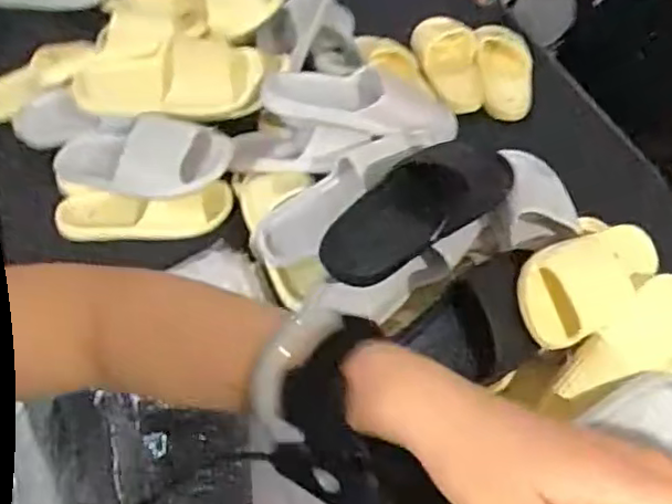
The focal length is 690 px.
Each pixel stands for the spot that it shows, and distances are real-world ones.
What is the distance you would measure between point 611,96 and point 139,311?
1.438 meters

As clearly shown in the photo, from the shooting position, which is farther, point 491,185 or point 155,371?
point 491,185

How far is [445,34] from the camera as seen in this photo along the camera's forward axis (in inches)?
50.73

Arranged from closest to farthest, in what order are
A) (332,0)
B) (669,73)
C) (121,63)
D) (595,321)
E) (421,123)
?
(595,321) < (421,123) < (121,63) < (332,0) < (669,73)

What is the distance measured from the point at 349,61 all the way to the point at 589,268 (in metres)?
0.621

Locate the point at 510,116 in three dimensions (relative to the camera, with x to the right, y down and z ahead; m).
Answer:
(0.305, -0.237, 1.215)

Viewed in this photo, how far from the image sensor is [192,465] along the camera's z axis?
68.9cm

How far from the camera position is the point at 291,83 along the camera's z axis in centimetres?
98.2

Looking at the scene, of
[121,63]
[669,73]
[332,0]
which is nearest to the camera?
[121,63]

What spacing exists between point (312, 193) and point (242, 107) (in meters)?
0.188

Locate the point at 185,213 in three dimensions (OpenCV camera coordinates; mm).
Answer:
(-211, -53, 967)

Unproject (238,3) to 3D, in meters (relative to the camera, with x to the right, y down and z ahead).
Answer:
(-0.154, -0.390, 1.091)

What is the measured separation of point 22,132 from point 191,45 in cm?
31.7

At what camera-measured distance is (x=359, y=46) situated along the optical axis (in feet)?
4.071

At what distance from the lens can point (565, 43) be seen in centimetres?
153.0

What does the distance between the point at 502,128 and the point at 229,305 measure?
0.984 meters

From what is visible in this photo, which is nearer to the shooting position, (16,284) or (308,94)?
(16,284)

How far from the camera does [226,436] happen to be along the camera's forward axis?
2.286 ft

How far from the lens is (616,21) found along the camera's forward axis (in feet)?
4.631

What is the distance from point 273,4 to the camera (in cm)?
106.6

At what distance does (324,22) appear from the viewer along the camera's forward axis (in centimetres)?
121.7

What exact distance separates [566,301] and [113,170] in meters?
0.630

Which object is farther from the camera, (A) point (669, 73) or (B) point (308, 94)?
(A) point (669, 73)
